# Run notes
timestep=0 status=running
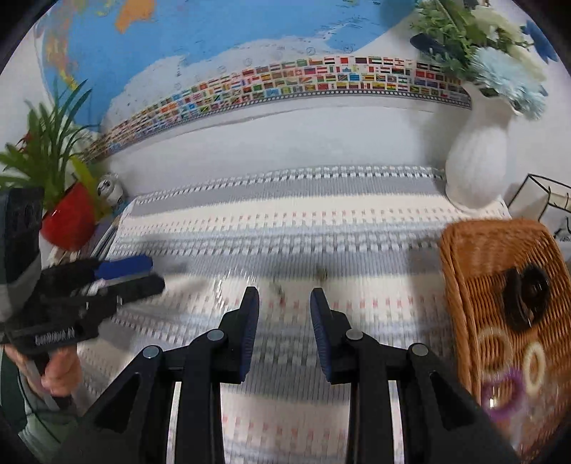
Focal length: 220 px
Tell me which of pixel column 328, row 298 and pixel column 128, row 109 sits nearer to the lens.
pixel column 328, row 298
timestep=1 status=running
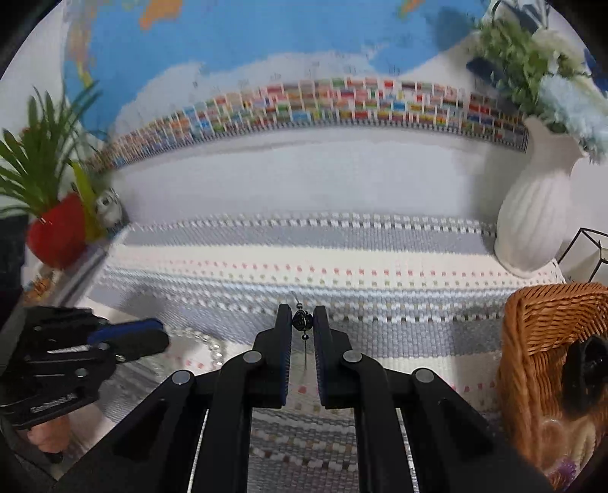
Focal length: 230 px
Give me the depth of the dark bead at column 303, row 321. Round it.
5 in
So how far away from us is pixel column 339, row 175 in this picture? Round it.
11 in
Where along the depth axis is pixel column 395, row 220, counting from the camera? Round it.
11 in
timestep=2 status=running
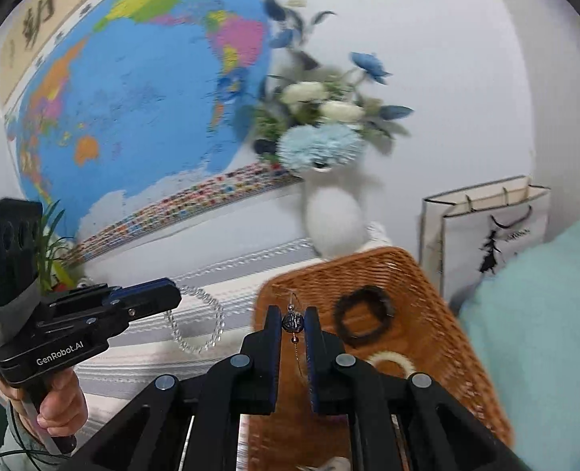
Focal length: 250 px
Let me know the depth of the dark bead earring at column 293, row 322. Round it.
5 in
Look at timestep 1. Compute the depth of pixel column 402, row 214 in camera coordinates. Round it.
11 in
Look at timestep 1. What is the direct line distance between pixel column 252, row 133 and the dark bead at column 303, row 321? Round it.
10 in
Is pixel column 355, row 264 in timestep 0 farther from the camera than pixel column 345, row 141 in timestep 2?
nope
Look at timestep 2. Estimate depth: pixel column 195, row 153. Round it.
17 in
